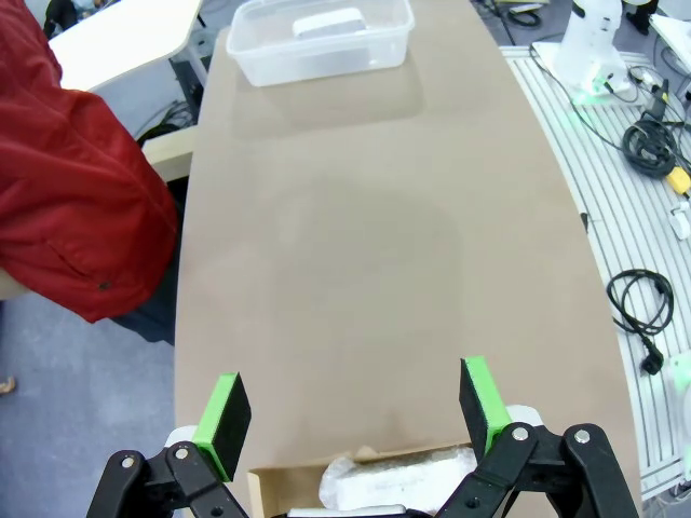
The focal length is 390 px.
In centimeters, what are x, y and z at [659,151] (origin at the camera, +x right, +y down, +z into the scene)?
(69.3, -25.6, 65.4)

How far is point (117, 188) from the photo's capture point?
0.570m

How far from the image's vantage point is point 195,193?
23.60 inches

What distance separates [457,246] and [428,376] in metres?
0.177

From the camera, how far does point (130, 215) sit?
61.2 cm

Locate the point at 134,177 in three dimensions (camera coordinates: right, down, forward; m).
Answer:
(-0.379, -0.156, 0.610)

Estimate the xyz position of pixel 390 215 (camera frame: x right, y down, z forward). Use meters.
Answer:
(0.057, -0.071, 0.543)

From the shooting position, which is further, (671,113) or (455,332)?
(671,113)

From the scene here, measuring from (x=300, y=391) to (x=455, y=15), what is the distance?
2.641ft

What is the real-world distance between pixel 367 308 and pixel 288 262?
126 millimetres

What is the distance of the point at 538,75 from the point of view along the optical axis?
80.7 cm

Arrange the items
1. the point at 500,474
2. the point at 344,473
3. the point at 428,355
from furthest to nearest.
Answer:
the point at 428,355, the point at 344,473, the point at 500,474

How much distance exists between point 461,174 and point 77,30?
1.498 meters

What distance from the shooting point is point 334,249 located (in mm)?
532

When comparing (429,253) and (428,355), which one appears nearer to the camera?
(428,355)

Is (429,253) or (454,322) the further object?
(429,253)

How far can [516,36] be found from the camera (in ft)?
6.689

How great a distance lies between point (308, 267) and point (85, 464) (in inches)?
64.08

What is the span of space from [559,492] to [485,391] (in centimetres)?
4.1

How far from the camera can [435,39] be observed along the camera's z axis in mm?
689

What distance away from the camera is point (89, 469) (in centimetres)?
129.6

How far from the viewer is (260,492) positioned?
0.340 m

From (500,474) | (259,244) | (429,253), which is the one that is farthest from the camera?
(259,244)
